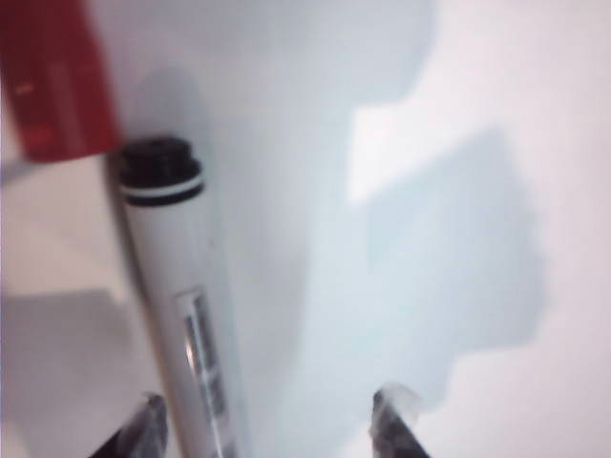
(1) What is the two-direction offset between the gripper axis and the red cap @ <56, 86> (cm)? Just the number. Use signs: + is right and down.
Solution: -3.4, -6.4
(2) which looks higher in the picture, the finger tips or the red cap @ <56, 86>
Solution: the red cap @ <56, 86>
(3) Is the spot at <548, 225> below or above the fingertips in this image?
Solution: above
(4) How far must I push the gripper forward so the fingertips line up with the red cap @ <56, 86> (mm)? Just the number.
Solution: 12
